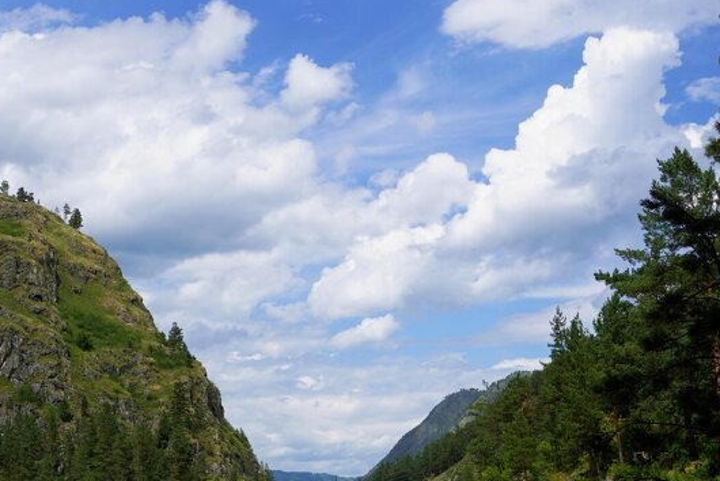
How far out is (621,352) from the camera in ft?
138

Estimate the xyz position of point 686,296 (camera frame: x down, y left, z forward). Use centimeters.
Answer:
(63, -360, 1102)

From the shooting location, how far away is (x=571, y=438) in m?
65.6

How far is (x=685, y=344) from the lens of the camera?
11.5 m

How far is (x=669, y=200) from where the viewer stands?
9644 millimetres

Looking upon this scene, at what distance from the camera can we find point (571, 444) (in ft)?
216

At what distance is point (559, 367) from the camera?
78.1 m

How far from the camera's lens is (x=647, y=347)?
38.0 m

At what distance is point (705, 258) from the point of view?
10831mm

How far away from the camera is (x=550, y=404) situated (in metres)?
82.6
